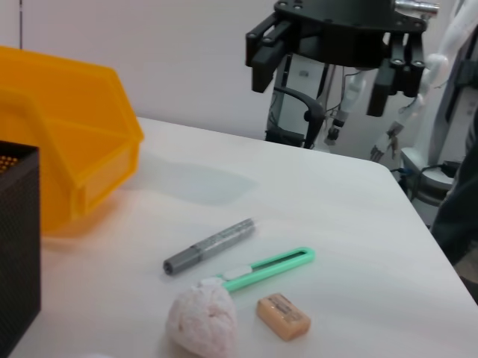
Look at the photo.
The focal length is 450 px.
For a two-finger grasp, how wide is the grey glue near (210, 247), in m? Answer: 0.015
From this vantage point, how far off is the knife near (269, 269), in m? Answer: 0.358
